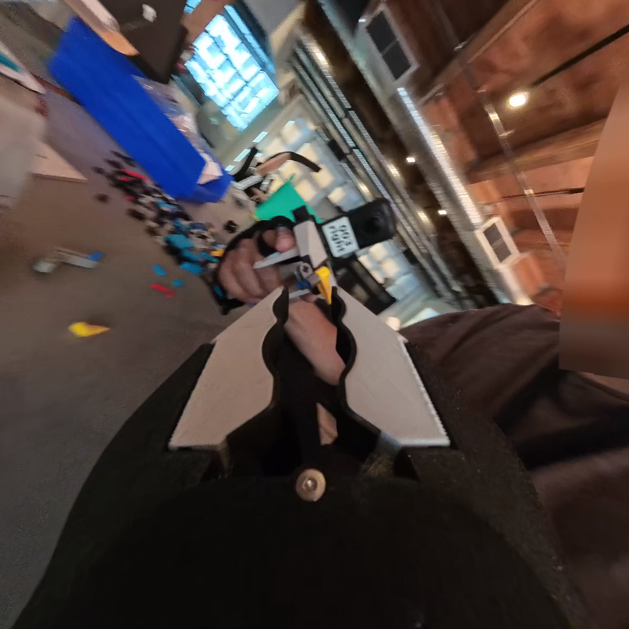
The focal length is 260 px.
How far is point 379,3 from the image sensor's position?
8.917 ft

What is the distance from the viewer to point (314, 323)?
47.9 cm

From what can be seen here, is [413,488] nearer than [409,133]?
Yes

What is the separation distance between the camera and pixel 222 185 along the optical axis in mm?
682

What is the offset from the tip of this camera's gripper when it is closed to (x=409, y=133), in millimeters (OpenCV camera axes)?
(1214, -2299, 3226)

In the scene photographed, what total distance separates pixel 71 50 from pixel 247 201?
1.02 meters

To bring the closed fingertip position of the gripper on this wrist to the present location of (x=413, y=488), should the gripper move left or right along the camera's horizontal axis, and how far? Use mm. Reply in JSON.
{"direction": "right", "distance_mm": 19}

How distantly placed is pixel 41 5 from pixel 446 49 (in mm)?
4262

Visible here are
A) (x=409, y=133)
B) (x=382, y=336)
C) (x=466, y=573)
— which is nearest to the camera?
(x=466, y=573)

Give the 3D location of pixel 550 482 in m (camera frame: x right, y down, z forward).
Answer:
(0.209, 0.149, 0.234)

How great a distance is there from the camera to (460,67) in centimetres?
272.6

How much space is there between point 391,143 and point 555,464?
5670 millimetres

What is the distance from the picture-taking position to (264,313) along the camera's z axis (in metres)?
0.11

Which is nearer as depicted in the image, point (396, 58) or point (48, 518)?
point (48, 518)

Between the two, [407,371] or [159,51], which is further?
[159,51]

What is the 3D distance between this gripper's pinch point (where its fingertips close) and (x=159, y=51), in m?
0.55

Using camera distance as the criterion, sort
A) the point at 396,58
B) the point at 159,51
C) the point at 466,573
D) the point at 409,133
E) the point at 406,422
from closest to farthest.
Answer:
the point at 466,573, the point at 406,422, the point at 159,51, the point at 396,58, the point at 409,133

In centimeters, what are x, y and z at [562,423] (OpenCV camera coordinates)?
(25.0, 11.0, 26.6)

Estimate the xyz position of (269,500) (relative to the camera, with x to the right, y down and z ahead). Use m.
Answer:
(-0.008, 0.035, 0.049)

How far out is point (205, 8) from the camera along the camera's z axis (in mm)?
3178

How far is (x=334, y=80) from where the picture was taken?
4.65 m

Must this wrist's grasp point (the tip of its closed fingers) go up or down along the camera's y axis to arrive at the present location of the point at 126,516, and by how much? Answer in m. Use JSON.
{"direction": "down", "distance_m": 0.053}

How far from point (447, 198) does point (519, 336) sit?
13.007 feet

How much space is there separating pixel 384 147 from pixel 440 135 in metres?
1.83

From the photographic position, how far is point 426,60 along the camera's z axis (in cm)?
330.4

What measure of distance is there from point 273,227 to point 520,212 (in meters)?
4.77

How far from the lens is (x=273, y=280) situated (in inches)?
10.33
